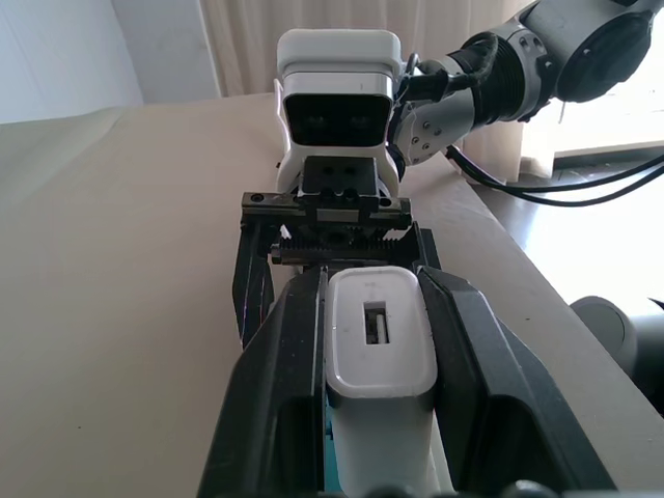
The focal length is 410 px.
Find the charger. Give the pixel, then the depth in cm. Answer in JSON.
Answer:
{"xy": [380, 349], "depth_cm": 7.9}

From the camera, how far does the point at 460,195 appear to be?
1.026 feet

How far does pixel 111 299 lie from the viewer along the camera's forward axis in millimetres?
239

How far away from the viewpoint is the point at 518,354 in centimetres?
6.6

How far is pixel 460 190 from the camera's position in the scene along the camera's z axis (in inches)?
12.56

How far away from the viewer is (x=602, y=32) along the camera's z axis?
240mm

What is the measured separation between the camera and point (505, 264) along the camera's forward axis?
0.774 feet

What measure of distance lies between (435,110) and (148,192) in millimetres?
251

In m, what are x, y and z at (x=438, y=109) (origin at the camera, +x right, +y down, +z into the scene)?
(0.068, -0.092, 0.264)

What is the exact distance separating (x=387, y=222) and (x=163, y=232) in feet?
0.60

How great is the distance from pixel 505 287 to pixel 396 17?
3.883 feet

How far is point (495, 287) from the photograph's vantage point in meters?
0.22

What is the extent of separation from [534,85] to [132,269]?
0.29 meters

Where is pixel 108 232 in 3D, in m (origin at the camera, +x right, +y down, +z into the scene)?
(-0.169, -0.014, 0.304)

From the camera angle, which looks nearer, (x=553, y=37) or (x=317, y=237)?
(x=317, y=237)

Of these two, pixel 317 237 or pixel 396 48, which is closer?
pixel 396 48

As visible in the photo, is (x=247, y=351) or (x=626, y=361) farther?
(x=626, y=361)

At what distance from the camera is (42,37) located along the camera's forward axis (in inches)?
34.90
